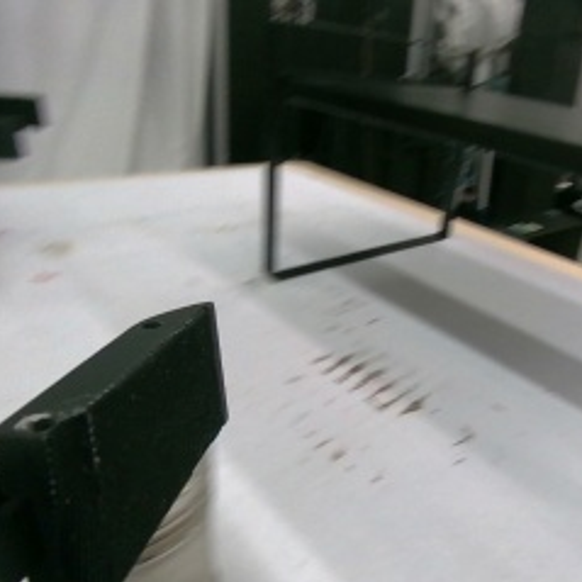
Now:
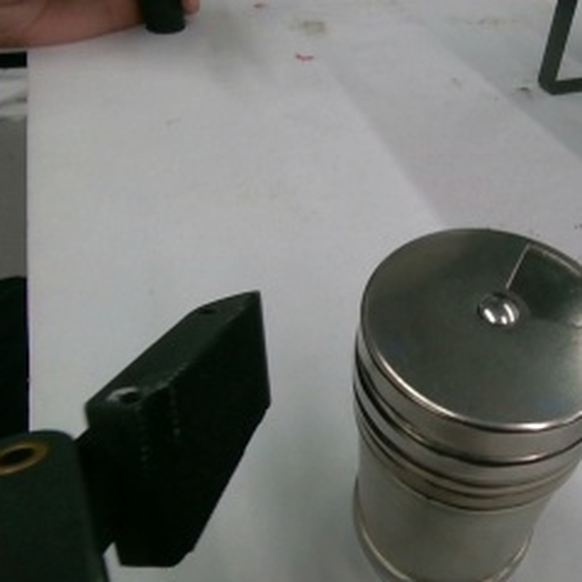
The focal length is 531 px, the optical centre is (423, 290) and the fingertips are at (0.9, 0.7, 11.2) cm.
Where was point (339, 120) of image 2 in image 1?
[75, 328]
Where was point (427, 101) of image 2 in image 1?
[165, 300]
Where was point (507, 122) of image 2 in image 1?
[235, 309]
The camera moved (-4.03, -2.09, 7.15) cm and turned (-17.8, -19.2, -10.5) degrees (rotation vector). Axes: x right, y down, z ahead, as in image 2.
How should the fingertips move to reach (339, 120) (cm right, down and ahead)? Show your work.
Match in image 1: (75, 328)
Lens distortion: small
Without the rotation = (75, 328) rotated by (17.8, 19.2, 10.5) degrees = (295, 123)
Parallax in x = 295 - 339 = -44 px
Pixels from centre = 295 - 423 = -128 px
Depth = (focal length · move right - pixels from centre · move ahead) / parallax = (531 · (-4.03) - (-128) · 7.15) / (-44) = (-2139.93 - (-915.2)) / (-44) = -1224.73 / (-44) = 27.8 cm
Right of the camera = (x - centre x) · depth / focal length = (339 - 423) · 27.8 / 531 = -4.4 cm
Down from the camera = (y - centre y) · depth / focal length = (120 - 290) · 27.8 / 531 = -8.9 cm
Offset = (right, down, depth) - fingertips = (-4.4, -8.9, 27.8) - (0.9, 0.7, 11.2) = (-5.3, -9.6, 16.6) cm
Is that point where the fingertips would close? no
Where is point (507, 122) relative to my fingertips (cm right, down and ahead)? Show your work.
Match in image 1: (235, 309)
Lens distortion: small
Without the rotation = (235, 309) rotated by (17.8, 19.2, 10.5) degrees = (432, 125)
Parallax in x = 432 - 507 = -75 px
Pixels from centre = 432 - 423 = 9 px
Depth = (focal length · move right - pixels from centre · move ahead) / parallax = (531 · (-4.03) - 9 · 7.15) / (-75) = (-2139.93 - 64.35) / (-75) = -2204.28 / (-75) = 29.4 cm
Right of the camera = (x - centre x) · depth / focal length = (507 - 423) · 29.4 / 531 = 4.7 cm
Down from the camera = (y - centre y) · depth / focal length = (122 - 290) · 29.4 / 531 = -9.3 cm
Offset = (right, down, depth) - fingertips = (4.7, -9.3, 29.4) - (0.9, 0.7, 11.2) = (3.8, -10.0, 18.2) cm
Is that point where the fingertips would close? no
